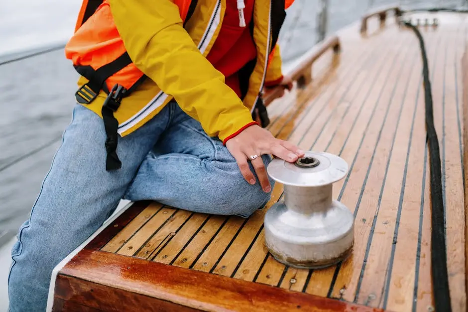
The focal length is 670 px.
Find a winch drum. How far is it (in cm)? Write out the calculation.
Position in the image: (309, 213)
Edges: (308, 151), (309, 267)
Size in pixels = sqrt((309 - 308)^2 + (267 - 151)^2) = 116 px
Real size ≈ 20.5 cm
Distance = focal length * real size / size in pixels = 670 * 20.5 / 116 = 118.4 cm
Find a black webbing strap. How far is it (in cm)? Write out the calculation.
Position in the image: (112, 126)
Edges: (111, 169), (116, 84)
Size in pixels = sqrt((116 - 111)^2 + (169 - 84)^2) = 85 px
Real size ≈ 17.2 cm
Distance = focal length * real size / size in pixels = 670 * 17.2 / 85 = 135.6 cm
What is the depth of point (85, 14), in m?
1.41
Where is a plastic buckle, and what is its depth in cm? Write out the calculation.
Position in the image: (115, 97)
Edges: (109, 108), (121, 85)
Size in pixels = sqrt((121 - 109)^2 + (108 - 85)^2) = 26 px
Real size ≈ 5.1 cm
Distance = focal length * real size / size in pixels = 670 * 5.1 / 26 = 131.4 cm
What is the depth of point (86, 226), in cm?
135.0
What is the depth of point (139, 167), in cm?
146.0
